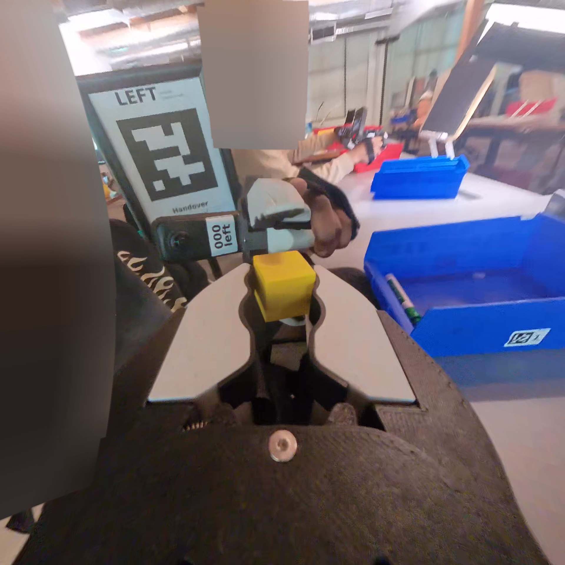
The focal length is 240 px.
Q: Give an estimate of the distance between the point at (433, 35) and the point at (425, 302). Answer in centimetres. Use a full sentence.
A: The distance from the point at (433, 35) to the point at (425, 302) is 636.1 centimetres.
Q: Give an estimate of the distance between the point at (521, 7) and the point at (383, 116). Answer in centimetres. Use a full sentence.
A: The distance from the point at (521, 7) to the point at (383, 116) is 536.5 centimetres.
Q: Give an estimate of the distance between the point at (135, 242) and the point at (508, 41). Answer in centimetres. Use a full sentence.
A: The distance from the point at (135, 242) to the point at (508, 41) is 95.3 centimetres.
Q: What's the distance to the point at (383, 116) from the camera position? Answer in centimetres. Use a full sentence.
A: Judging by eye, the point at (383, 116) is 486.8 centimetres from the camera.
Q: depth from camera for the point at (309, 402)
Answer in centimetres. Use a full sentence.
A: The camera is separated from the point at (309, 402) by 34.0 centimetres.
